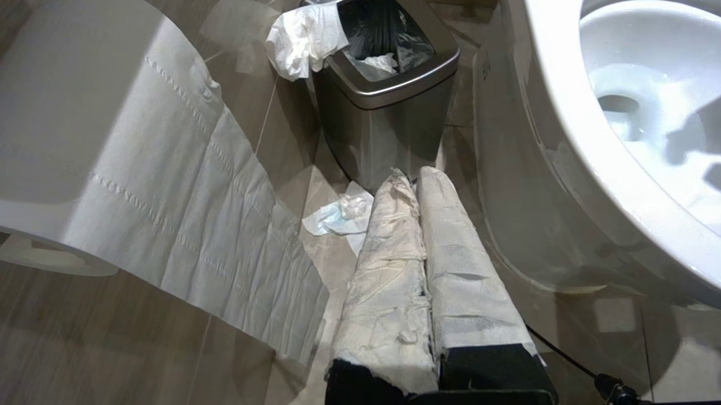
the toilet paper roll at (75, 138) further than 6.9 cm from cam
Yep.

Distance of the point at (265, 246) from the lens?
~32.7 cm.

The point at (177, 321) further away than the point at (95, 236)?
Yep.

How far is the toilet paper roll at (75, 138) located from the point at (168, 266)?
~6.8 cm.

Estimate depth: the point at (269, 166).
~61.7 cm.

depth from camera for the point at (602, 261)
~49.5 cm.

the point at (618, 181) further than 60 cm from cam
Nope.

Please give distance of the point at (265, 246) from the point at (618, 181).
~30.1 cm.

